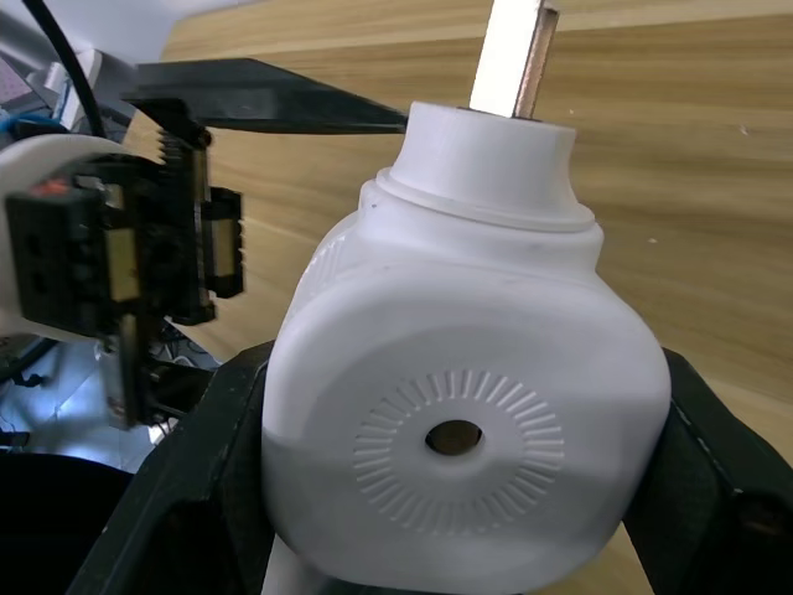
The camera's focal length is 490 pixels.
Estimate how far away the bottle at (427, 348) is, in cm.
6.9
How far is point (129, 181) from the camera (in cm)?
12.5
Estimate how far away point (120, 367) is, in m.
0.132
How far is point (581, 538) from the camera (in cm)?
7.4
